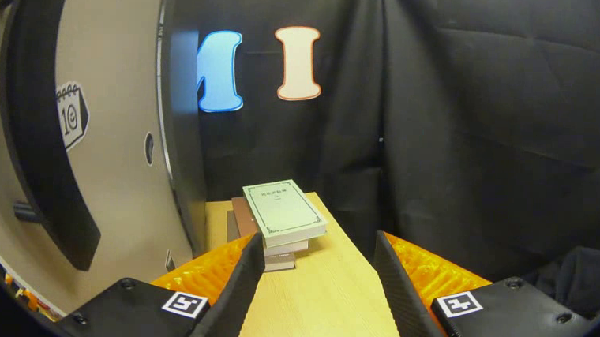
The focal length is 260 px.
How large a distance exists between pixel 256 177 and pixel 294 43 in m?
0.523

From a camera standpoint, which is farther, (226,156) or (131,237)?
(226,156)

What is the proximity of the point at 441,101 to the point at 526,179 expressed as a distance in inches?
15.47

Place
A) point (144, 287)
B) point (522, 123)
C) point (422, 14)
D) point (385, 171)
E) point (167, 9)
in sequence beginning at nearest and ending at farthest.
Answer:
point (144, 287)
point (167, 9)
point (522, 123)
point (422, 14)
point (385, 171)

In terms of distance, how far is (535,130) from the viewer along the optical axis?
0.461m

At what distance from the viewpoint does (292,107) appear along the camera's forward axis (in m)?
0.807

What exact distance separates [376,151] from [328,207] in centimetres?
31.7

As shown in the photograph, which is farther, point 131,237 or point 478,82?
point 478,82

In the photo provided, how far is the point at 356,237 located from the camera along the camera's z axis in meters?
1.021

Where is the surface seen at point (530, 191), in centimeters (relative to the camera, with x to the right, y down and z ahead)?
(66.6, 11.2, 51.0)

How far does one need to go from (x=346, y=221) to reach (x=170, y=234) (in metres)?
0.804

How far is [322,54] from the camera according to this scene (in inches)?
30.29

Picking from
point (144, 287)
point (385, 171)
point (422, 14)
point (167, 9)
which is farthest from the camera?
point (385, 171)

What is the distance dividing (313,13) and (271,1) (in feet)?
0.507

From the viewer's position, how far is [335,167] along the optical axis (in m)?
0.935

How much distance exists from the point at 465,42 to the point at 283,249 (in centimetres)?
83.7

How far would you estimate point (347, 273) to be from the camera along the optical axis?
0.569 metres

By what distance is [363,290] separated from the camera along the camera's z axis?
1.692 feet

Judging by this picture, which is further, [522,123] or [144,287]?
[522,123]

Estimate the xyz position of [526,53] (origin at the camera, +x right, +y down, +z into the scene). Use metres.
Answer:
(0.628, -0.334, 0.412)

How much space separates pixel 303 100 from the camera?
0.810 m

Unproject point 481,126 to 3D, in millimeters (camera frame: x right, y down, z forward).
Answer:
(534, -121, 592)

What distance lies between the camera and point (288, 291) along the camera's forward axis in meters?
0.518
